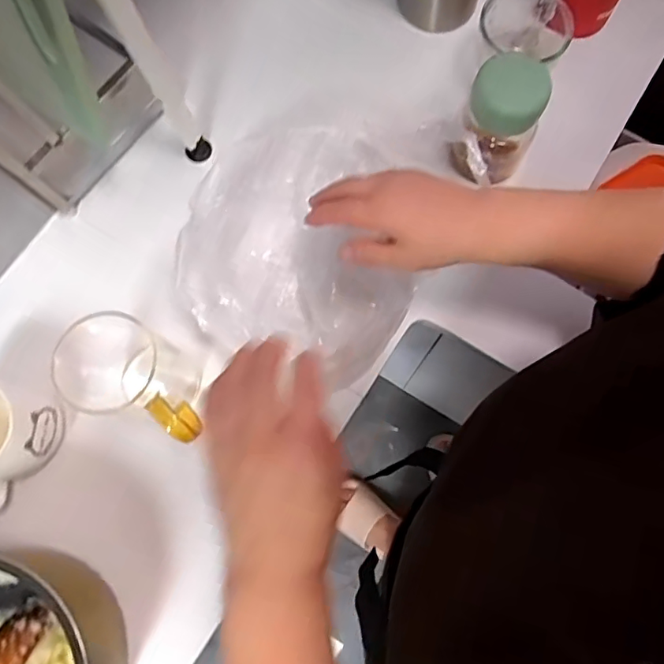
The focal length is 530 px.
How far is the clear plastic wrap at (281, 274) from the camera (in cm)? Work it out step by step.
Endpoints: (331, 126), (331, 391)
Actual size ≈ 25.7 cm
Size in pixels = 391 - 126 = 265 px
Distance from the camera = focal length × actual size / size in pixels = 530 × 25.7 / 265 = 51.4 cm
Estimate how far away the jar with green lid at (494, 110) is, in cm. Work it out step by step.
Endpoints: (524, 54), (470, 181)
Actual size ≈ 13.3 cm
Size in pixels = √((524 - 470)² + (181 - 54)²) = 138 px
Distance from the camera = focal length × actual size / size in pixels = 530 × 13.3 / 138 = 51.1 cm
